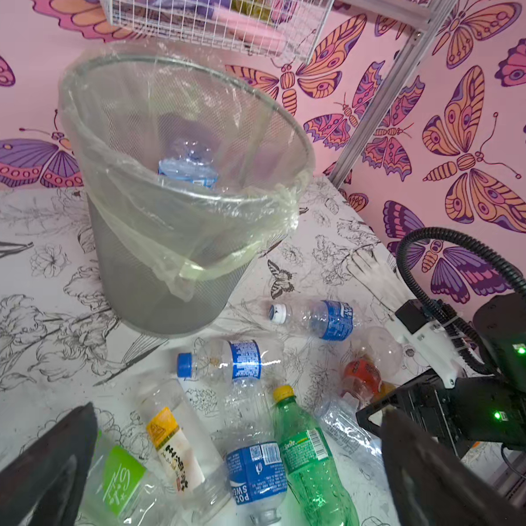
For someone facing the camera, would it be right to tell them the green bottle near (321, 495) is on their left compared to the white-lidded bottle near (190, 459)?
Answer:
Yes.
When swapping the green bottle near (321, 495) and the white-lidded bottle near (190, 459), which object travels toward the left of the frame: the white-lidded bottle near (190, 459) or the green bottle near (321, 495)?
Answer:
The green bottle.
